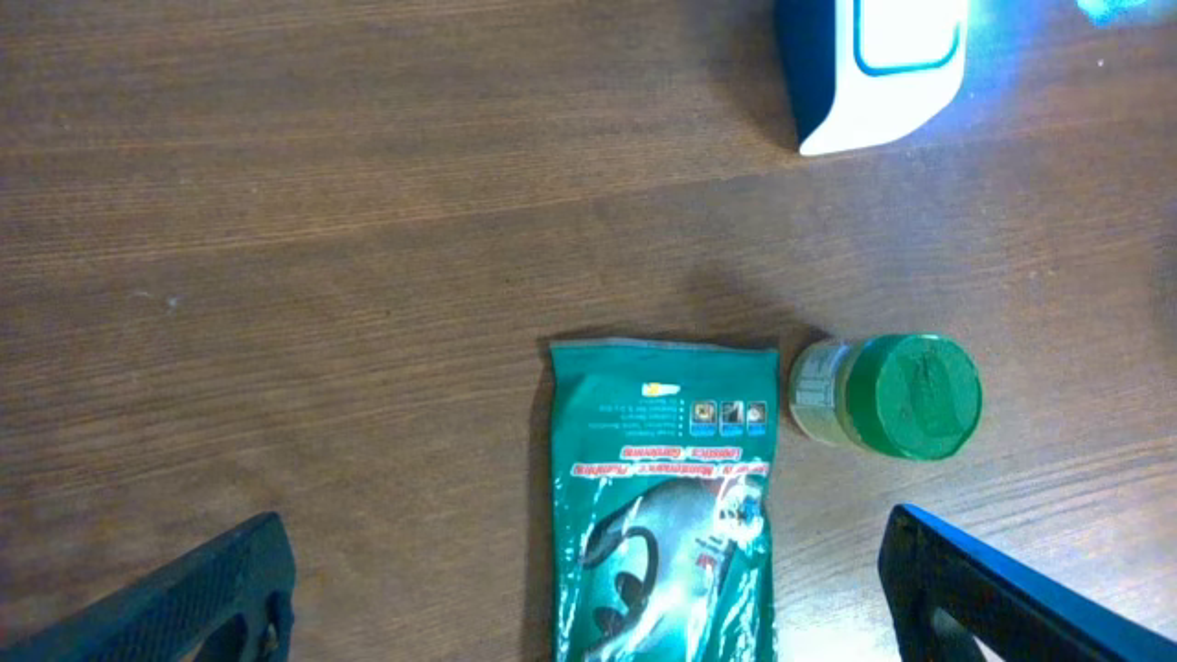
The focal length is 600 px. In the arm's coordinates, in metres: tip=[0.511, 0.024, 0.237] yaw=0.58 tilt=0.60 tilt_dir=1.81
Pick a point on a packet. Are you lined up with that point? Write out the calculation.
Packet: at (664, 405)
Going straight down, the gripper lands at: (490, 433)
Gap right in the picture ≈ 0.096 m
Gap up in the picture ≈ 0.017 m
Picture right, in the arm's axes = (cos(yaw), sin(yaw)) = (cos(0.58), sin(0.58)) = (0.836, 0.548)
Picture up, in the arm's axes = (-sin(yaw), cos(yaw)) = (-0.548, 0.836)
Move = gap right * picture right + gap up * picture up = 0.096 * (0.836, 0.548) + 0.017 * (-0.548, 0.836) = (0.071, 0.067) m
New position = tip + move = (0.511, 0.024) + (0.071, 0.067) = (0.582, 0.091) m
Distance to move = sqrt(0.071^2 + 0.067^2) = 0.098 m
Lined up (within 0.02 m)? 0.098 >= 0.02, so no
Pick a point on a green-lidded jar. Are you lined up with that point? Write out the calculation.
Green-lidded jar: at (885, 392)
Going straight down, the gripper lands at: (490, 433)
Gap right in the picture ≈ 0.190 m
Gap up in the picture ≈ 0.025 m
Picture right, in the arm's axes = (cos(yaw), sin(yaw)) = (cos(0.58), sin(0.58)) = (0.836, 0.548)
Picture up, in the arm's axes = (-sin(yaw), cos(yaw)) = (-0.548, 0.836)
Move = gap right * picture right + gap up * picture up = 0.190 * (0.836, 0.548) + 0.025 * (-0.548, 0.836) = (0.145, 0.125) m
New position = tip + move = (0.511, 0.024) + (0.145, 0.125) = (0.656, 0.149) m
Distance to move = sqrt(0.145^2 + 0.125^2) = 0.191 m
Lined up (within 0.02 m)? 0.191 >= 0.02, so no
